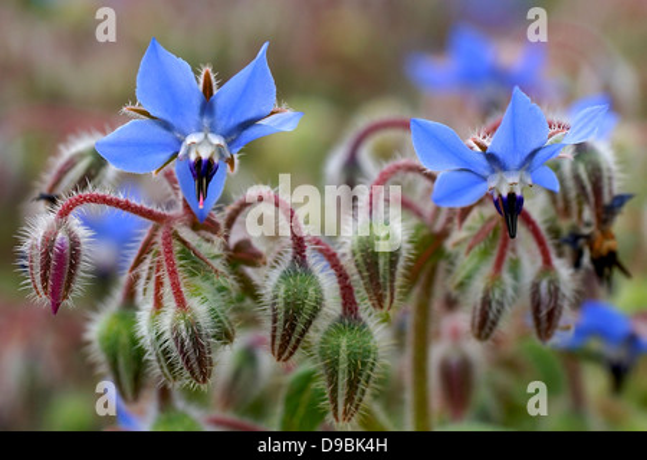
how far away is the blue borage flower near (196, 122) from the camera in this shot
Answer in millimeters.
about 164 mm
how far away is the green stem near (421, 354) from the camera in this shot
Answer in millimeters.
about 197 mm
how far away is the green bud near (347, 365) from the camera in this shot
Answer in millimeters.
about 167 mm
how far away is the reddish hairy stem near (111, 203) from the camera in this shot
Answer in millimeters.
about 165 mm
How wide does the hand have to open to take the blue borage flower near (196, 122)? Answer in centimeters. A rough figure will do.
about 2 cm
